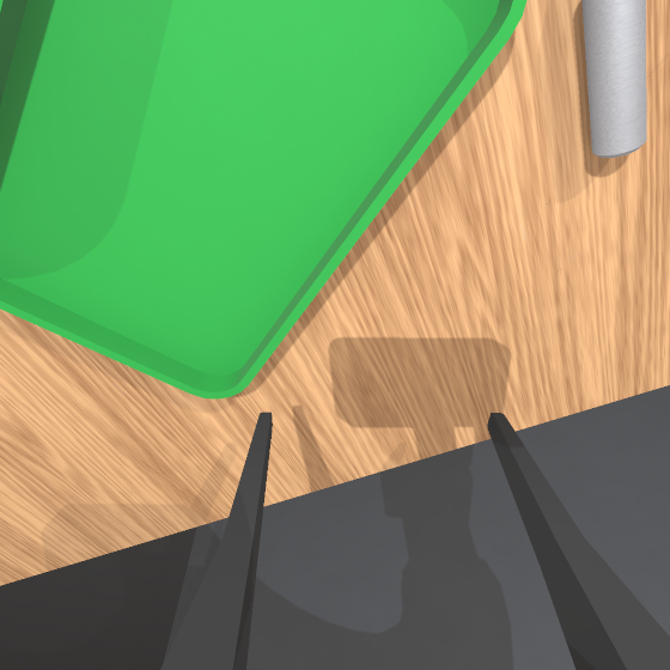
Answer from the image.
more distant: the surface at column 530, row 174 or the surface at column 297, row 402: surface at column 297, row 402
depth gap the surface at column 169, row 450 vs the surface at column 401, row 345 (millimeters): 27
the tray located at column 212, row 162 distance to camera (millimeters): 124
